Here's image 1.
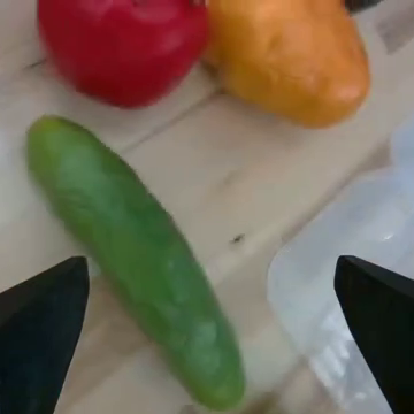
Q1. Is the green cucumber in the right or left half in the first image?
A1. Left.

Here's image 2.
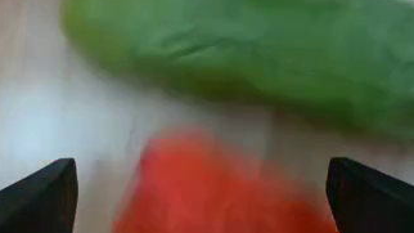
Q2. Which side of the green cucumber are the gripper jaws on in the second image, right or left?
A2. Left.

